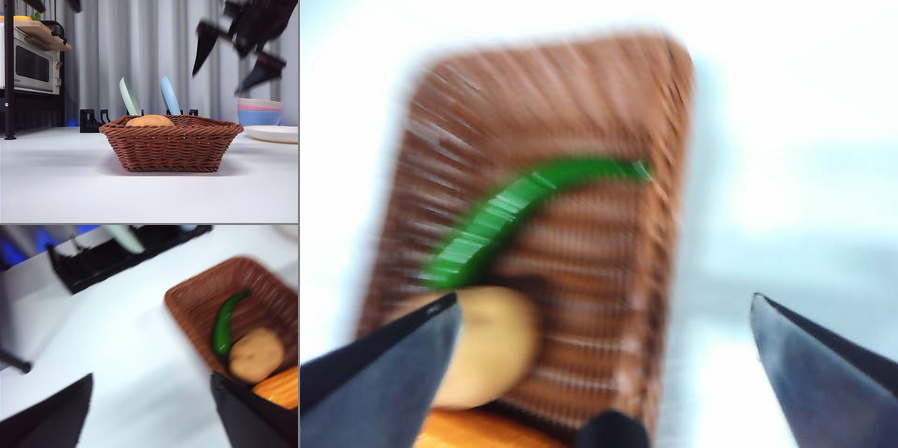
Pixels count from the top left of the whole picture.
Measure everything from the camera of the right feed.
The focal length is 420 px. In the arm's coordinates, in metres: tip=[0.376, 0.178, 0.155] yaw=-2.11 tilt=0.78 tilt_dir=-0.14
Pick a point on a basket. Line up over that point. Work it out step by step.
Basket: at (609, 93)
Going straight down, the gripper lands at: (682, 333)
Offset right in the image ≈ -0.030 m
Offset up in the image ≈ 0.142 m
Image right, in the arm's axes = (cos(yaw), sin(yaw)) = (cos(-2.11), sin(-2.11)) = (-0.513, -0.858)
Image up, in the arm's axes = (-sin(yaw), cos(yaw)) = (0.858, -0.513)
Move = offset right × image right + offset up × image up = -0.030 × (-0.513, -0.858) + 0.142 × (0.858, -0.513) = (0.137, -0.047) m
Target = tip + move = (0.376, 0.178) + (0.137, -0.047) = (0.513, 0.131) m
Distance to move = √(0.137² + (-0.047)²) = 0.145 m
Lined up before moving (within 0.02 m)? 0.145 ≥ 0.02, so no
